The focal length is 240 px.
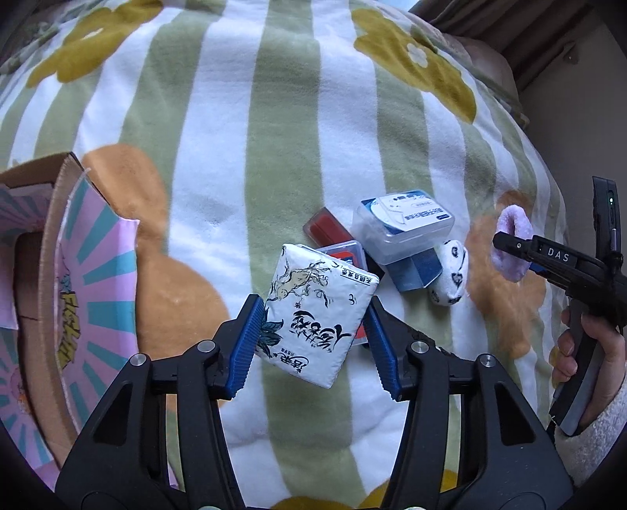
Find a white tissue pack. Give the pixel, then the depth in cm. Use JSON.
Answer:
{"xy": [317, 314], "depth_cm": 10.6}

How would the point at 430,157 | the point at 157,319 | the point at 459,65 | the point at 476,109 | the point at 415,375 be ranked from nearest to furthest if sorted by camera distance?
the point at 415,375
the point at 157,319
the point at 430,157
the point at 476,109
the point at 459,65

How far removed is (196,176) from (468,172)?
331mm

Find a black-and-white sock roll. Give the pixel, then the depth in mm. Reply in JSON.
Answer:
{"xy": [452, 274], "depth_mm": 207}

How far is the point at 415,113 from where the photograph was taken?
25.2 cm

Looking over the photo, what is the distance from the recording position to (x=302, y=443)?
0.155 m

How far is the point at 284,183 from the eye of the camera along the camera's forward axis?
0.694 ft

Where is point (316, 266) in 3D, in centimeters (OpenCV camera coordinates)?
(0.1, 1.2, 10.6)

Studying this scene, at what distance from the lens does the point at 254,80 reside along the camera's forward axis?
0.209 metres

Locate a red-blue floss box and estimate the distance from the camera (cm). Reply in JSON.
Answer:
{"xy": [345, 251], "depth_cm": 17.4}

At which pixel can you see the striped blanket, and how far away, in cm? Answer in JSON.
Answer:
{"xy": [274, 117], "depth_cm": 21.8}

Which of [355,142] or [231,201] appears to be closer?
[231,201]

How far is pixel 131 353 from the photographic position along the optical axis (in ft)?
0.399

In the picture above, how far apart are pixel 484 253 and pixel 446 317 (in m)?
0.124

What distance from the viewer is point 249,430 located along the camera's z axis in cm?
14.6

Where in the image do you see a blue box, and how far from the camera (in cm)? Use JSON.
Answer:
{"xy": [415, 270], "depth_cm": 20.3}

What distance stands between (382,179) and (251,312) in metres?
0.196

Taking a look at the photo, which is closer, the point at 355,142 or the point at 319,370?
the point at 319,370

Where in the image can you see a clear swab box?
(403, 232)

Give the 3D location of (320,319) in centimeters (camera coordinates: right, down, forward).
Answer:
(0.3, 3.6, 10.5)

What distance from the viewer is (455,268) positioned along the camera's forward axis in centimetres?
21.3

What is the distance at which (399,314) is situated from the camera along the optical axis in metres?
0.218

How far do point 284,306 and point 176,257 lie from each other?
11.1cm
